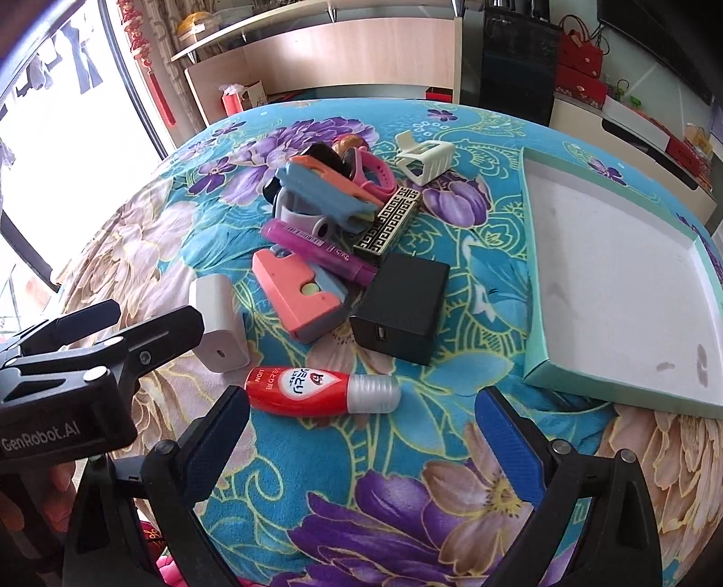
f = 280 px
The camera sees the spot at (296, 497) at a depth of 11.1 cm.
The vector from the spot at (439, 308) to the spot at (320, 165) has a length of 12.8 cm.
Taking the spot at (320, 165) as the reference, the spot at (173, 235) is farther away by 5.6 cm.
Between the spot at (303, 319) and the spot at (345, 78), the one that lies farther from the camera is the spot at (345, 78).
